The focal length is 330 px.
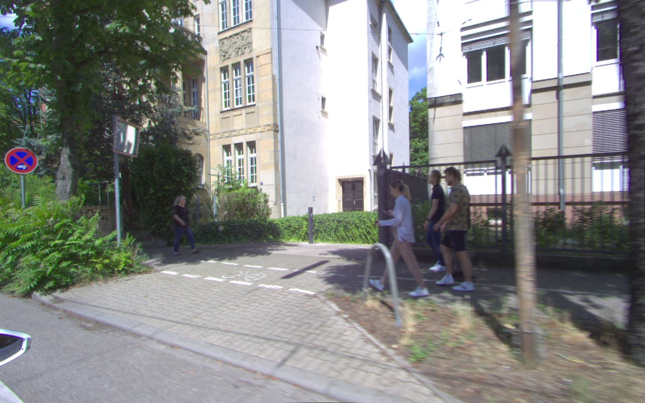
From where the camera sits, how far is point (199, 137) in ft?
58.2

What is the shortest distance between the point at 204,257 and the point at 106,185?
32.5 ft

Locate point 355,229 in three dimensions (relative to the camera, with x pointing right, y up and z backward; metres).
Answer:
(1.52, -0.95, -15.18)

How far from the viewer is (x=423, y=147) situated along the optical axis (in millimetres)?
28574

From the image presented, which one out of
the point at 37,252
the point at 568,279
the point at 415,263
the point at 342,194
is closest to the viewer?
the point at 415,263

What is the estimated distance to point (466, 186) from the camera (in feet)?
17.1

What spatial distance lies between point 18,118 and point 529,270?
35.1m

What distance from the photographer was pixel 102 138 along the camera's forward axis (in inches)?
475

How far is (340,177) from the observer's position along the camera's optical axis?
2106cm

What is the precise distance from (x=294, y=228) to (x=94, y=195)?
8673mm

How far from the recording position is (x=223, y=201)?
50.4ft

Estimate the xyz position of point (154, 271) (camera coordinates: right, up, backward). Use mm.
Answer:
(-3710, -1363, -7281)

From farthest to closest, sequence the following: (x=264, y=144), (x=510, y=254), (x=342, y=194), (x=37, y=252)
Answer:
1. (x=342, y=194)
2. (x=264, y=144)
3. (x=37, y=252)
4. (x=510, y=254)

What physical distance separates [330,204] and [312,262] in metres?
13.8

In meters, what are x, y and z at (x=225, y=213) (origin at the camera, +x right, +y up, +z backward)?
(-4.54, -0.27, -15.37)

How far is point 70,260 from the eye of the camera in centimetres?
677

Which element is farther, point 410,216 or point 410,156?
point 410,156

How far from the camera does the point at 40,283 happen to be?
243 inches

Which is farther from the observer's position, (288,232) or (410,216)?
(288,232)

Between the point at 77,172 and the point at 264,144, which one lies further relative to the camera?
the point at 264,144

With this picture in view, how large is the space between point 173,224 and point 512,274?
27.1 feet

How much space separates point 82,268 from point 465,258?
722 cm

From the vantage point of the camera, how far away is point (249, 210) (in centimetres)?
1613
